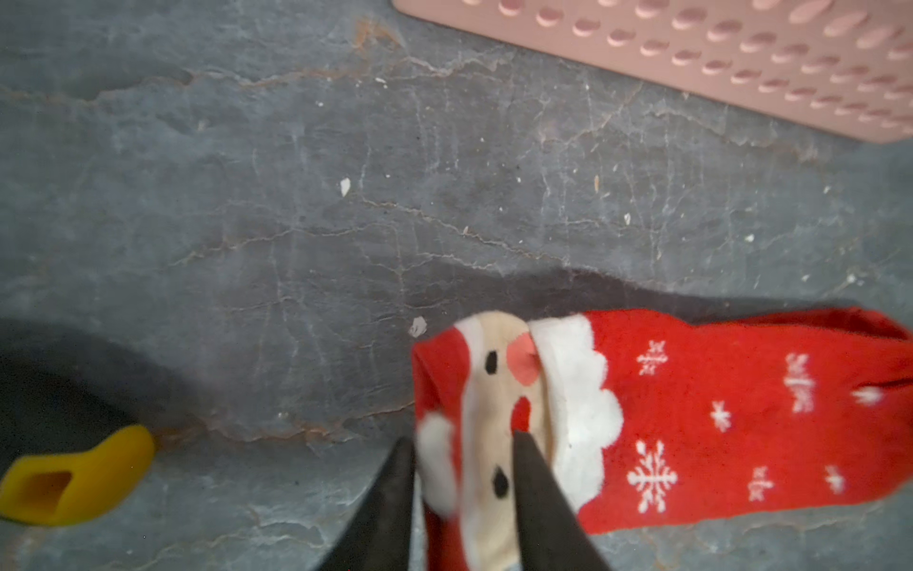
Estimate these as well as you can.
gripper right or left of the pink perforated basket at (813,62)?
Left

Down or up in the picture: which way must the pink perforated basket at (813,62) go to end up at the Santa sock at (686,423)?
Down

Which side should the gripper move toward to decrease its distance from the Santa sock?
Right

